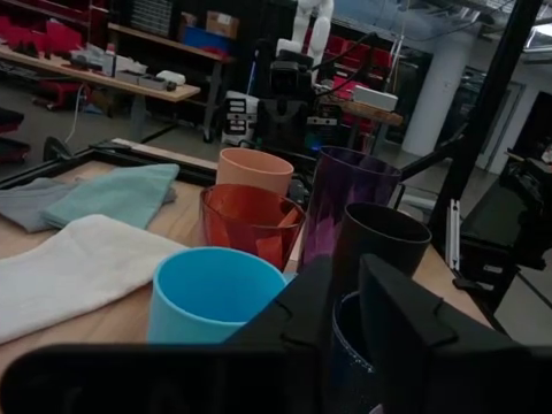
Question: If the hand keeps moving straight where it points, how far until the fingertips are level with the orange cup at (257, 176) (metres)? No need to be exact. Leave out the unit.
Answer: 0.25

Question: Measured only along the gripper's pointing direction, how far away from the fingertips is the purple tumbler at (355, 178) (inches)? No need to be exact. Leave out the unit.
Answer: 10

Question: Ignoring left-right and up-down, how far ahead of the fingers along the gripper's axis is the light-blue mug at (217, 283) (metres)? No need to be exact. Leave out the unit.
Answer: 0.15

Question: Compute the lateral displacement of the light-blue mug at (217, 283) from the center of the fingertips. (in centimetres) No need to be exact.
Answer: left: 8

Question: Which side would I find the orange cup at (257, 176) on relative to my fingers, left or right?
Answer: left

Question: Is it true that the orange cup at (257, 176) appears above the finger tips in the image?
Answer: yes

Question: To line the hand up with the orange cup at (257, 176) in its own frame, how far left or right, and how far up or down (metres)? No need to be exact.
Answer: left: 0.07, down: 0.04

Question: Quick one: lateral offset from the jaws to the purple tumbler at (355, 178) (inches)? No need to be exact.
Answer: right: 1

